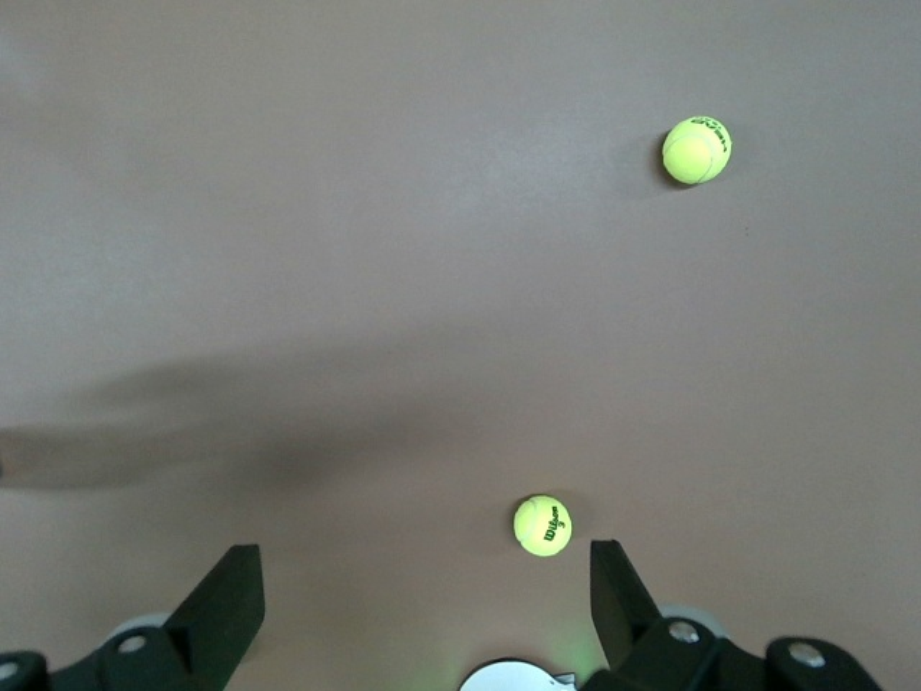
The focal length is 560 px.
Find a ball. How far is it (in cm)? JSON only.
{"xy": [698, 144], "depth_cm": 55.7}
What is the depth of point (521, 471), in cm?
68.5
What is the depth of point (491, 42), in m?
0.588
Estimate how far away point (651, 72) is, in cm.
59.4
